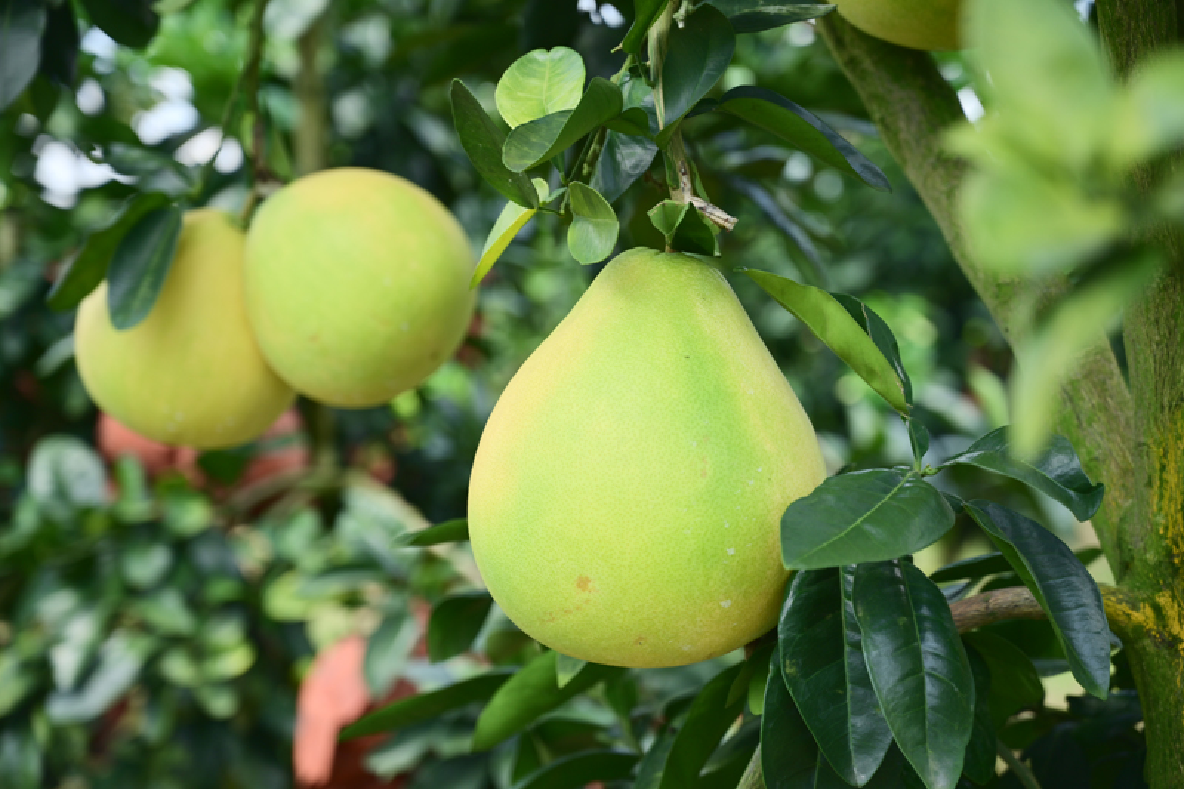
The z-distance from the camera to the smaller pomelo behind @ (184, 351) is 0.867 m.
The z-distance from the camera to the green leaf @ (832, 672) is 0.499 m.
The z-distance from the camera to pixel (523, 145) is 0.484 m.
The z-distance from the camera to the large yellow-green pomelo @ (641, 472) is 0.492 m.
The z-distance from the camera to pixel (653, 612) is 0.501 m.
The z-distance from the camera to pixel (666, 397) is 0.503 m.
